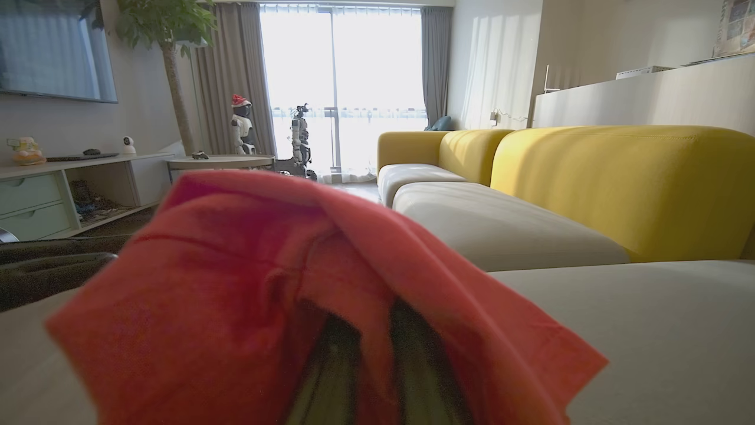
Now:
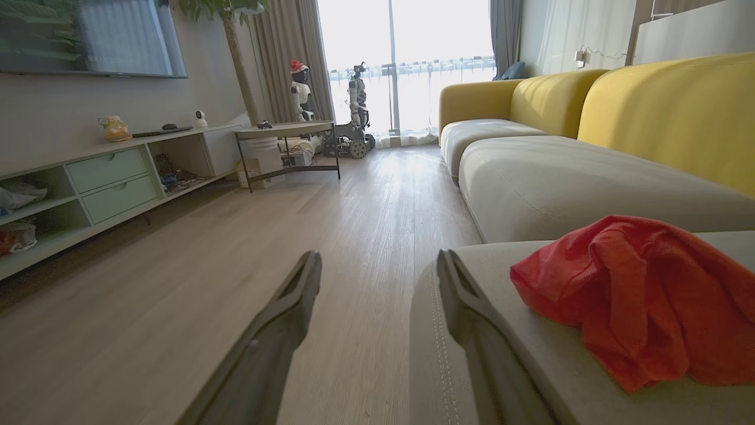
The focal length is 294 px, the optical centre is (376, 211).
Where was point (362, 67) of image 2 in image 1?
[305, 108]
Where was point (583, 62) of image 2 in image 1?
[495, 122]
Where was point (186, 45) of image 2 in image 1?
[119, 70]
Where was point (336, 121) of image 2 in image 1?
[277, 156]
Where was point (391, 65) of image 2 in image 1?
[334, 108]
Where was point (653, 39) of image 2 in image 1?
[546, 108]
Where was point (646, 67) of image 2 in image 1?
[539, 131]
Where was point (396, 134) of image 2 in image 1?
[338, 172]
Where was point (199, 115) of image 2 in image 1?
[127, 142]
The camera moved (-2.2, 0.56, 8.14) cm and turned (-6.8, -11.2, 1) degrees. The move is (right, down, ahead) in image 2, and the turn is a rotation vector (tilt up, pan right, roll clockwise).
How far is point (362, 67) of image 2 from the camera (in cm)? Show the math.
Match in image 1: (305, 108)
Lens distortion: small
With the camera's turn undone = (305, 108) rotated by (6.8, 11.2, -1) degrees = (360, 71)
Parallax in y = 71 - 67 = 4 px, too small to triangulate
Estimated depth ~ 323.3 cm
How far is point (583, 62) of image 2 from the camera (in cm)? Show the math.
Match in image 1: (495, 122)
Lens distortion: small
With the camera's turn undone = (495, 122) rotated by (6.8, 11.2, -1) degrees = (575, 67)
Parallax in x = 575 - 583 = -8 px, too small to triangulate
Estimated depth ~ 200.6 cm
